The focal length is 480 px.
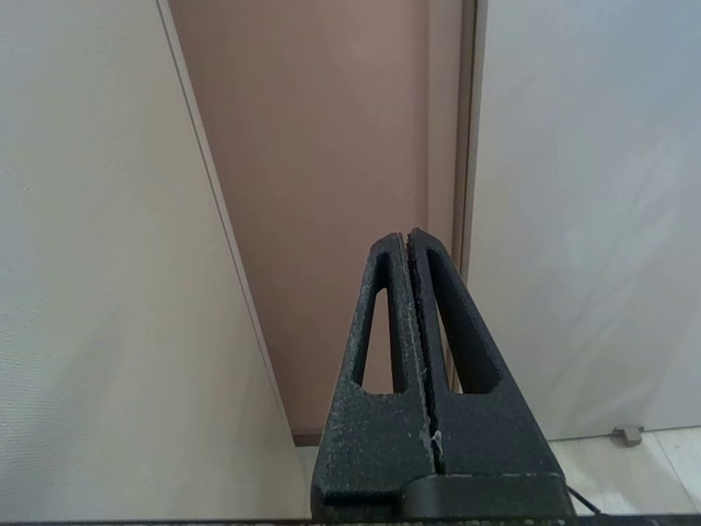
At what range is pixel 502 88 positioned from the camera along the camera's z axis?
1.631ft

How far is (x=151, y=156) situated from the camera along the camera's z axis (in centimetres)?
35.6

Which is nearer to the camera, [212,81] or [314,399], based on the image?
[212,81]

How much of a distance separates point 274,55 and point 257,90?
45mm

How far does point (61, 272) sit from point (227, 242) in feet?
0.895

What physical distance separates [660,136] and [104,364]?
58.2cm

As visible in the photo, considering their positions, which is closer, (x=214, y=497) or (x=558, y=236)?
(x=214, y=497)

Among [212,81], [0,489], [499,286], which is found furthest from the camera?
[499,286]

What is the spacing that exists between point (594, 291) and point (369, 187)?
345 mm

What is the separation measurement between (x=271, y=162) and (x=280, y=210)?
0.068 m

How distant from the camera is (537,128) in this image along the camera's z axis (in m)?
0.519

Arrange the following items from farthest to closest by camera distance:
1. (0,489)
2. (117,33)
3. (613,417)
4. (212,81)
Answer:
(613,417) → (212,81) → (117,33) → (0,489)

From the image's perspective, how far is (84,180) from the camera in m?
0.272

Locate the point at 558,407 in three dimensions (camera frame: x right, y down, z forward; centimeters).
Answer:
(35.6, 24.7, 79.4)

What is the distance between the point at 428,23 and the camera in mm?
484

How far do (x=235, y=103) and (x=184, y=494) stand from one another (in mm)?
414

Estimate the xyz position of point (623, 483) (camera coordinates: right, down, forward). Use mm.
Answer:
(463, 374, 779)

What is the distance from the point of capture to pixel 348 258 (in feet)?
2.223

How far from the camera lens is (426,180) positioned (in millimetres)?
595

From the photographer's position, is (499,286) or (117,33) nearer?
(117,33)

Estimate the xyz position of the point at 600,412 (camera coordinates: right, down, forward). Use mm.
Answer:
(434, 259, 802)

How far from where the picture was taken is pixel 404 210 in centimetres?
62.8

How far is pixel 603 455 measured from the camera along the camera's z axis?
81.4 centimetres
